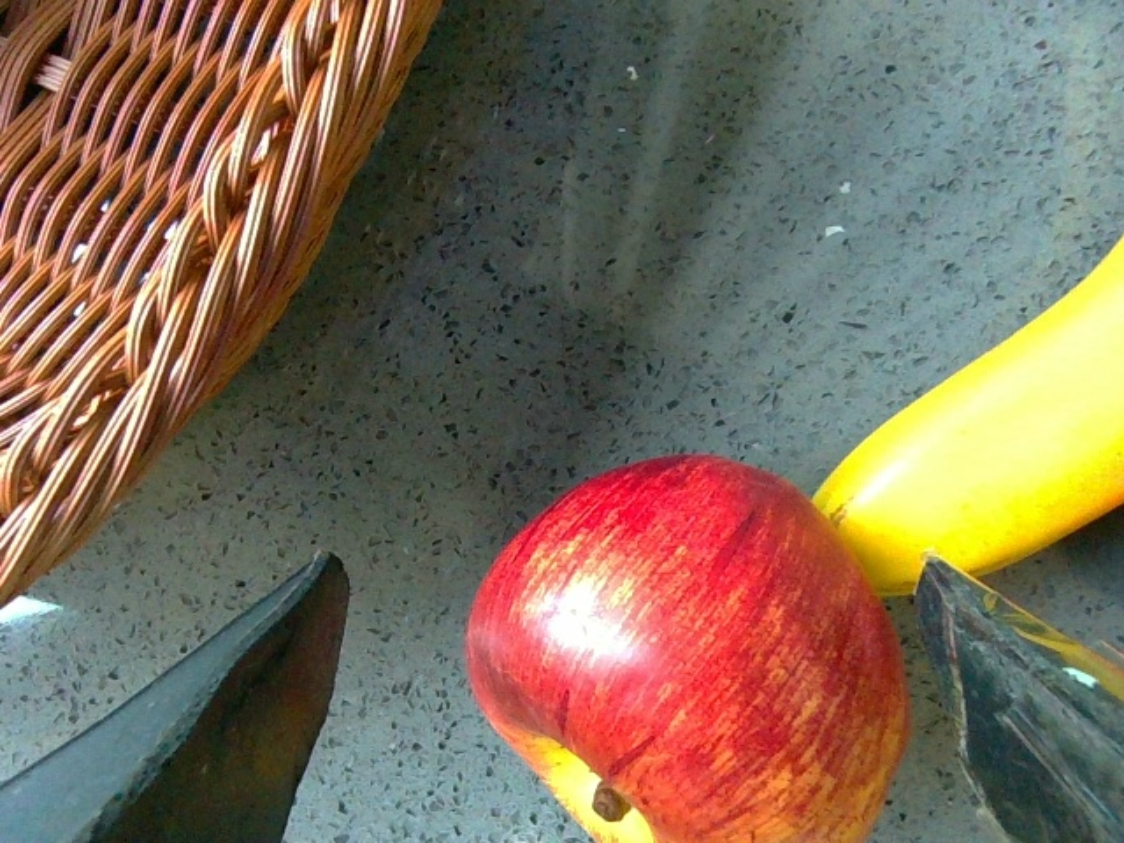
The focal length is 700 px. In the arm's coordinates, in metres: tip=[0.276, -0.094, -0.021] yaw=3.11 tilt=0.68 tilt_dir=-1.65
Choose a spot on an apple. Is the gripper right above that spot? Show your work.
Apple: pixel (685, 650)
Where the gripper would land: (622, 577)
Offset right in the image ≈ 0.008 m
Offset up in the image ≈ -0.010 m
Image right, in the arm's axes = (cos(yaw), sin(yaw)) = (cos(3.11), sin(3.11)) = (-1.000, 0.032)
Image up, in the arm's axes = (-sin(yaw), cos(yaw)) = (-0.032, -1.000)
Move = offset right × image right + offset up × image up = 0.008 × (-1.000, 0.032) + (-0.010) × (-0.032, -1.000) = (-0.008, 0.010) m
Target = tip + move = (0.276, -0.094) + (-0.008, 0.010) = (0.268, -0.084) m
Distance to move = √((-0.008)² + 0.010²) = 0.013 m
Lined up (within 0.02 m)? 0.013 < 0.02, so yes
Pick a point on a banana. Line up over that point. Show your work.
Banana: pixel (1001, 461)
Where the gripper would land: (622, 577)
Offset right in the image ≈ 0.076 m
Offset up in the image ≈ 0.021 m
Image right, in the arm's axes = (cos(yaw), sin(yaw)) = (cos(3.11), sin(3.11)) = (-1.000, 0.032)
Image up, in the arm's axes = (-sin(yaw), cos(yaw)) = (-0.032, -1.000)
Move = offset right × image right + offset up × image up = 0.076 × (-1.000, 0.032) + 0.021 × (-0.032, -1.000) = (-0.077, -0.019) m
Target = tip + move = (0.276, -0.094) + (-0.077, -0.019) = (0.199, -0.113) m
Distance to move = √((-0.077)² + (-0.019)²) = 0.079 m
Lined up before the move (within 0.02 m)? 0.079 ≥ 0.02, so no
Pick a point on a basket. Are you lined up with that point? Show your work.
Basket: pixel (185, 139)
Where the gripper would land: (622, 577)
Offset right in the image ≈ -0.097 m
Offset up in the image ≈ 0.097 m
Image right, in the arm's axes = (cos(yaw), sin(yaw)) = (cos(3.11), sin(3.11)) = (-1.000, 0.032)
Image up, in the arm's axes = (-sin(yaw), cos(yaw)) = (-0.032, -1.000)
Move = offset right × image right + offset up × image up = -0.097 × (-1.000, 0.032) + 0.097 × (-0.032, -1.000) = (0.094, -0.100) m
Target = tip + move = (0.276, -0.094) + (0.094, -0.100) = (0.370, -0.194) m
Distance to move = √(0.094² + (-0.100)²) = 0.137 m
Lined up (within 0.02 m)? 0.137 ≥ 0.02, so no
